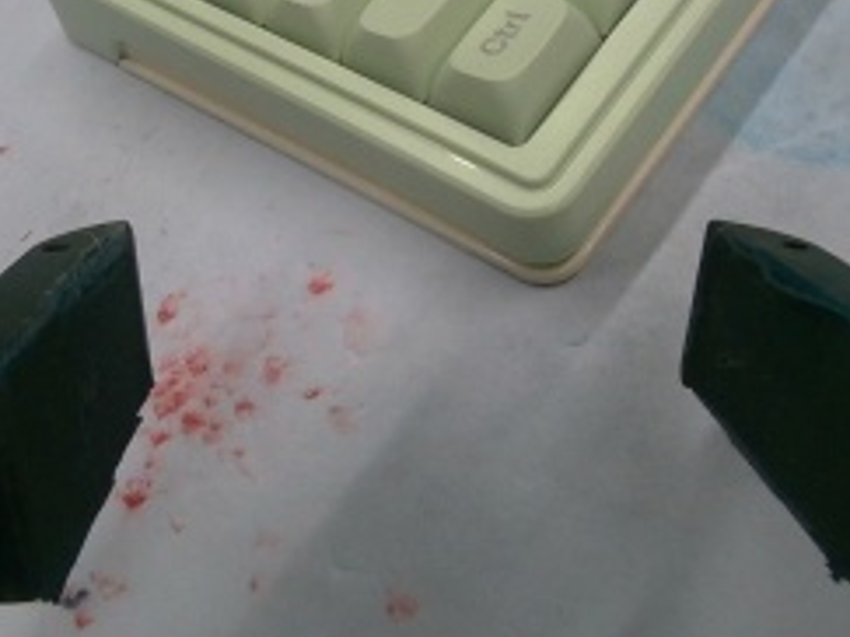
Operator: Does the Ctrl key at [522, 50] have a width smaller than 1.2 cm?
a. Yes
b. No
Robot: b.
Operator: The location of the Ctrl key at [522, 50]: how do I move the keyboard at [473, 47] there, using the camera's left/right, up/down and forward/back?
Robot: 0.7 cm right, 0.2 cm down, 0.3 cm back
